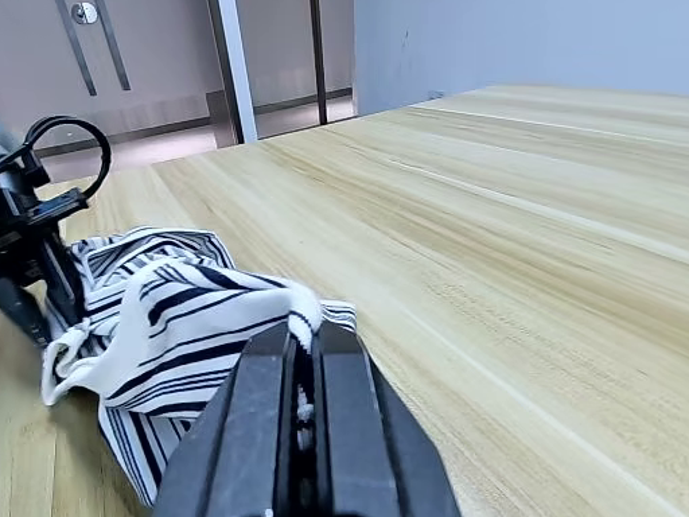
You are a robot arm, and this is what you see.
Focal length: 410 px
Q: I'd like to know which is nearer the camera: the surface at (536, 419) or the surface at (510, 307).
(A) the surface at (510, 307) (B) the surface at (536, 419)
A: B
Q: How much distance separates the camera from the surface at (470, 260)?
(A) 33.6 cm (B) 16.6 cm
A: A
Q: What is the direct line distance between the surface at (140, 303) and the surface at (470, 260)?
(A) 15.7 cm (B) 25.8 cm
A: B
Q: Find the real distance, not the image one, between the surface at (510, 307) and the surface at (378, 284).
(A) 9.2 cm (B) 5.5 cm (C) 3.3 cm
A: A
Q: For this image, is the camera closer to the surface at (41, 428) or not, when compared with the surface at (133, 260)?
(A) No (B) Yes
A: B
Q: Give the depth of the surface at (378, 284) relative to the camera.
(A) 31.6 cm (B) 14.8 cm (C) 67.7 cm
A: A
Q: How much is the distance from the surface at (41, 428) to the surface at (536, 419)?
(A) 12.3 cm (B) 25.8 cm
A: B
